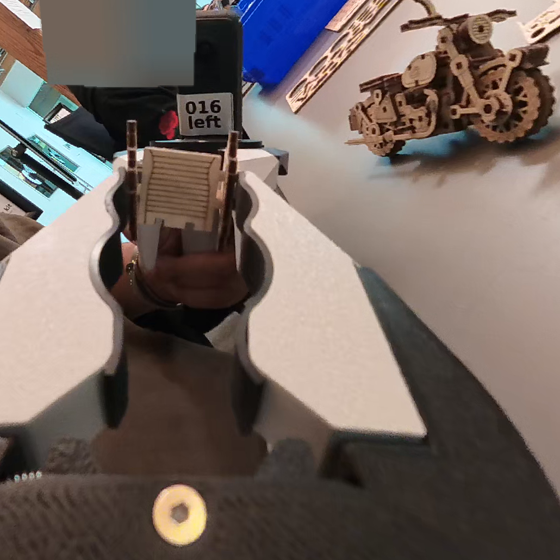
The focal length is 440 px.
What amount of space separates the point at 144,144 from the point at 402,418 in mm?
1361

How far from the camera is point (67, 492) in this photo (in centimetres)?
5.2

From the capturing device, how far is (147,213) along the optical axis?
0.14 meters

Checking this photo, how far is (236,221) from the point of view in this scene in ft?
0.42

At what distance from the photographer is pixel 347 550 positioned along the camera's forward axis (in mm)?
55

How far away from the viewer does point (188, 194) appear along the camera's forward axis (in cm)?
14.0

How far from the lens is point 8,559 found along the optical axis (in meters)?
0.05

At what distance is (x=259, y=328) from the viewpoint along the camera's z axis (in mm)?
81

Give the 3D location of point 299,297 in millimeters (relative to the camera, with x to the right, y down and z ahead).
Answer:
(2, 3, 89)

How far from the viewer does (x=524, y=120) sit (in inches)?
8.23

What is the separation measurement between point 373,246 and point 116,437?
186mm

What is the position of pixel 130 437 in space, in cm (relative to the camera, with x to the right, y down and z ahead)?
(-9.1, 9.2, 26.3)

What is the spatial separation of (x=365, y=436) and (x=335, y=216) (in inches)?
9.85

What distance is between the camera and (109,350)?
72 mm

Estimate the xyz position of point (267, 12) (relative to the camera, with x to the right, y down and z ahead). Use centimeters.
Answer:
(-2.1, -40.5, 61.8)
